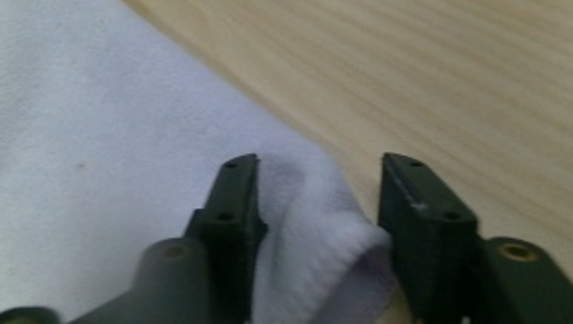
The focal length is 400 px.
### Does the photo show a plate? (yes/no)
no

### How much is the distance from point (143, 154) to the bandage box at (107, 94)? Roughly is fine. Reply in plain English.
I don't see any bandage box in this image.

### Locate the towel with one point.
(35, 127)

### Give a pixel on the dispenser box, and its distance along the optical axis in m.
No dispenser box in view, so I can't say.

